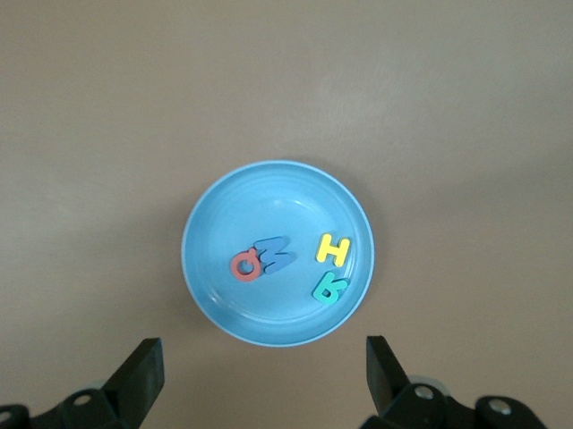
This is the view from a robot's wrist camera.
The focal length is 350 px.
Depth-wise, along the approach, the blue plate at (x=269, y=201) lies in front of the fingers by 20.9 cm.
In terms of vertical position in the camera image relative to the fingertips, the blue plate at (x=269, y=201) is further up.
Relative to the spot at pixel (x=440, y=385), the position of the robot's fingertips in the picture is higher.
